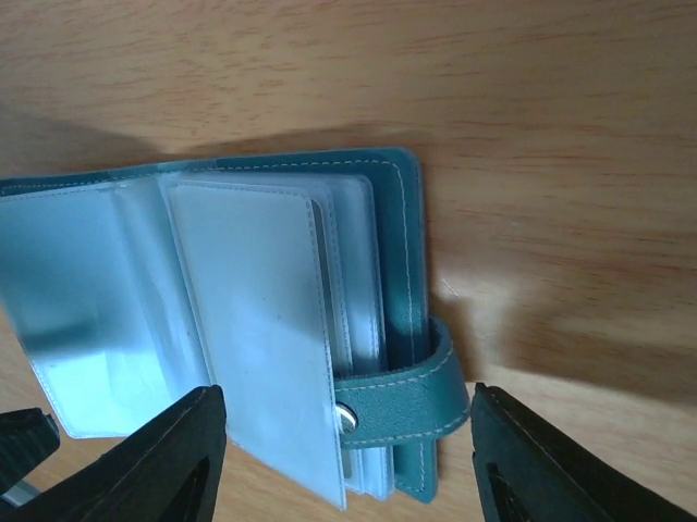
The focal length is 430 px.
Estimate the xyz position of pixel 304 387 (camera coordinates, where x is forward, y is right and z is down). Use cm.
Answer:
(11.2, -1.1, 3.4)

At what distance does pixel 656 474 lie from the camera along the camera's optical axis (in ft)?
0.31

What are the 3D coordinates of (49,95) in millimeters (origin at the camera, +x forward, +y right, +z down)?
(144, -101, -55)

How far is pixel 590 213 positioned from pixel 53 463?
35.3 cm

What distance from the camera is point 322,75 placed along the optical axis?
97 millimetres

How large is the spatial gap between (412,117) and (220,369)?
94mm

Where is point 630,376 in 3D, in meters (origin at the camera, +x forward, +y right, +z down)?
(0.090, 0.061, 0.025)

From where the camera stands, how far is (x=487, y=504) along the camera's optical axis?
0.279 ft

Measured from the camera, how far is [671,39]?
68mm

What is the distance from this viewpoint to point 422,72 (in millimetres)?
87

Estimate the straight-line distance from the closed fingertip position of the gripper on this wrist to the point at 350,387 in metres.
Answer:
0.009

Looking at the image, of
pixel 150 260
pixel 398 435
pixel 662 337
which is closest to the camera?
pixel 662 337

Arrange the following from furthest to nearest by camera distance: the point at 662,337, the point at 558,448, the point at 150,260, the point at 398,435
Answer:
1. the point at 150,260
2. the point at 398,435
3. the point at 662,337
4. the point at 558,448

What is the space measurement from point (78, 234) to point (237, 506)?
0.453 ft

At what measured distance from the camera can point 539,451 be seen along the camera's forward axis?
0.208 feet

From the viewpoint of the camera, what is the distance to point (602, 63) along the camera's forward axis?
7.2 centimetres

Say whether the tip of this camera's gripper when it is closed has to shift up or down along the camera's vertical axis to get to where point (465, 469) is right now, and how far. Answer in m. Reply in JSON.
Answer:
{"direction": "down", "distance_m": 0.026}

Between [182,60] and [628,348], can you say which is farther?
[182,60]

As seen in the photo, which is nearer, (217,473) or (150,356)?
(217,473)

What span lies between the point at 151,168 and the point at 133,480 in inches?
3.67

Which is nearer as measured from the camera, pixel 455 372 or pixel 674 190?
pixel 674 190

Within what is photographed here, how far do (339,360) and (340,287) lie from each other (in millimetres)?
19

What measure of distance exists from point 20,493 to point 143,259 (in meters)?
0.36

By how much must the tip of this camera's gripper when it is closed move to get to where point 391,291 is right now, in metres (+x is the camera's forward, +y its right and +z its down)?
(0.004, 0.010, -0.026)

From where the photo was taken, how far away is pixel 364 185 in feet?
0.30

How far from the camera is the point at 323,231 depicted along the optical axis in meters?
0.09

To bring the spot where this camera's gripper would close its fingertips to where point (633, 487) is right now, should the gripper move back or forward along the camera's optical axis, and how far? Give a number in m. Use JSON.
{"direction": "back", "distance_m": 0.041}
